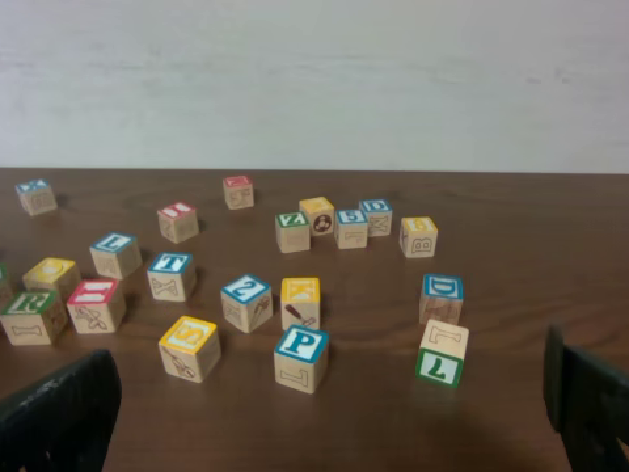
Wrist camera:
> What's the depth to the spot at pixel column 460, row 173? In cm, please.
62.2 cm
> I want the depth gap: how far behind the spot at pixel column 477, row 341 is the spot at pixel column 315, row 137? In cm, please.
26.5 cm
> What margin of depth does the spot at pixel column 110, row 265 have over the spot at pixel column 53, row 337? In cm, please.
5.9 cm
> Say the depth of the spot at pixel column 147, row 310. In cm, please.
36.7 cm
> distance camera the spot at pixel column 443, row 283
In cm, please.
34.9 cm
